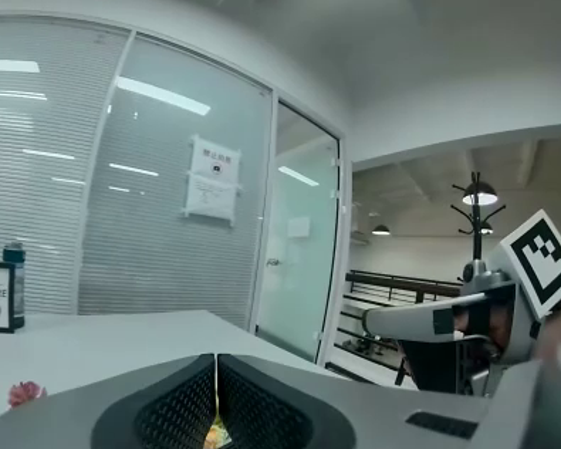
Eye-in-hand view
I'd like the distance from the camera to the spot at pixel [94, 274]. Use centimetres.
roughly 75.0 cm
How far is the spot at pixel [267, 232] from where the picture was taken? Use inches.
roughly 58.3 in
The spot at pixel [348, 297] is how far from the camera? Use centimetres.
roughly 223.8 cm
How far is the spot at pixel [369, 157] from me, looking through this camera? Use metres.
roughly 2.174 m
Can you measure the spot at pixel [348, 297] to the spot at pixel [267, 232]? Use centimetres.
roughly 131.8 cm
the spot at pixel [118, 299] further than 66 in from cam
no
